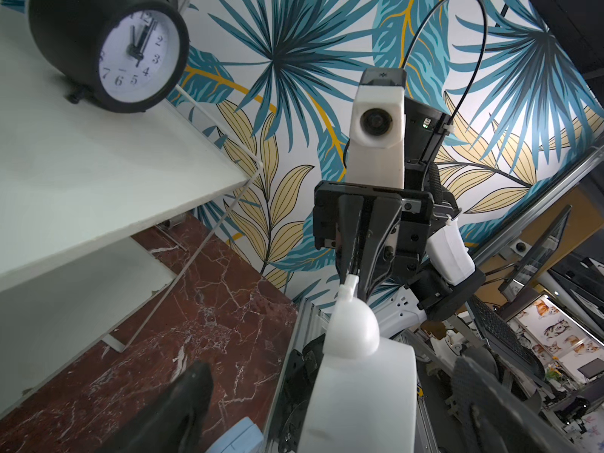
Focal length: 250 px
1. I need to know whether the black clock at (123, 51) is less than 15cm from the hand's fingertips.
No
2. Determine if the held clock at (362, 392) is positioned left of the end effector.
No
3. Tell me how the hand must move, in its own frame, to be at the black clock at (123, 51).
Left by 14.8cm, then up by 11.0cm, then forward by 15.1cm
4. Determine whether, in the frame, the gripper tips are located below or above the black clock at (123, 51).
Below
